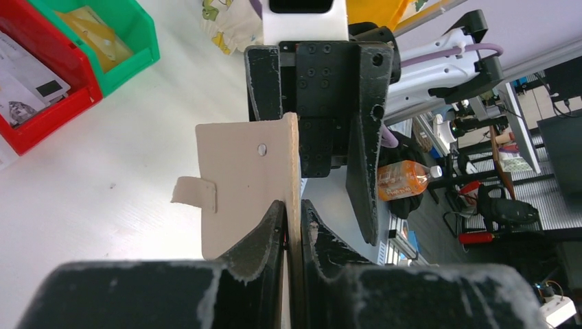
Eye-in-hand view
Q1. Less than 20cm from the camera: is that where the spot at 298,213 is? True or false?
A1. True

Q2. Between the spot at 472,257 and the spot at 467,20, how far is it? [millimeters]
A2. 4533mm

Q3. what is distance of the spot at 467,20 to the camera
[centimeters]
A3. 35.7cm

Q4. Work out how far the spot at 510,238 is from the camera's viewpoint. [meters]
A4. 3.594m

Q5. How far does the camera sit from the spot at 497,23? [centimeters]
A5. 65.9cm

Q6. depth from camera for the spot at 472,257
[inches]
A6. 159.1in

